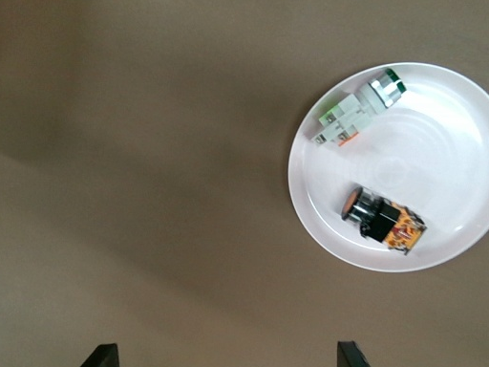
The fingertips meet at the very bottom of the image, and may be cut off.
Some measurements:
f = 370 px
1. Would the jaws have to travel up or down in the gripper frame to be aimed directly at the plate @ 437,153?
up
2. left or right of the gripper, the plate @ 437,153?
right
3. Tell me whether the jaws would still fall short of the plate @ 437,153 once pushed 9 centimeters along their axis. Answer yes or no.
yes
